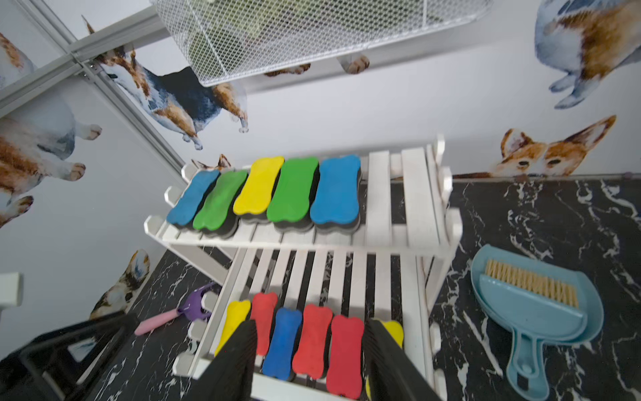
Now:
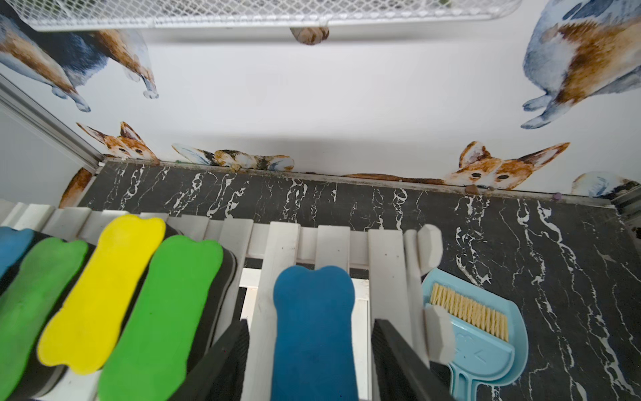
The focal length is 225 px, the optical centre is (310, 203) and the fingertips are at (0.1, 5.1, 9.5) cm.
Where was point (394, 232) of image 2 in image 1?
[416, 149]
